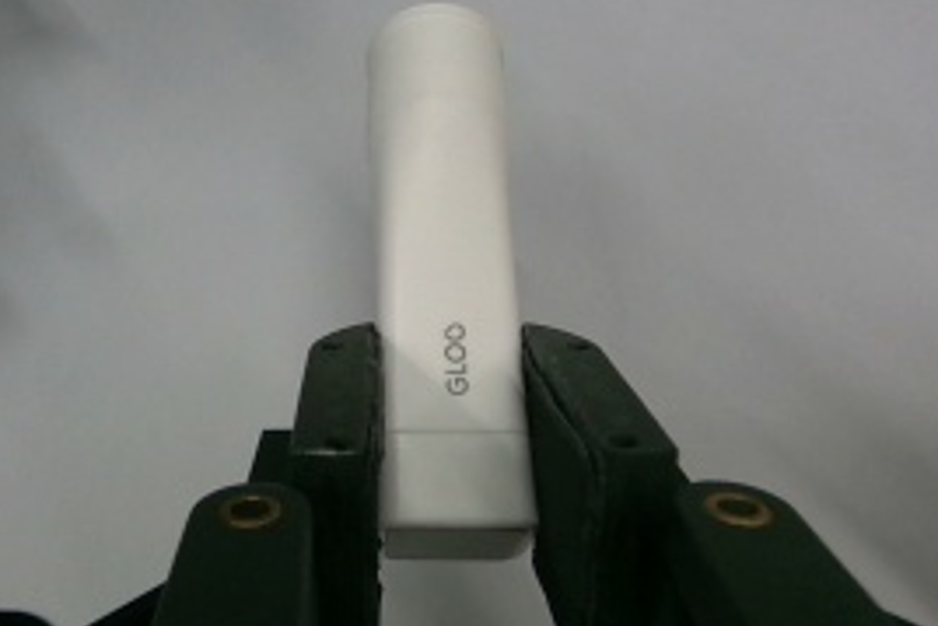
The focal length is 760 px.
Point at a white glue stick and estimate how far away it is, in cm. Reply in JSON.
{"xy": [453, 480], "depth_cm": 8.7}
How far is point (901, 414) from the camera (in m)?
0.141
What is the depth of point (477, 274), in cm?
9.8
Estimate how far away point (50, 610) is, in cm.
13.7
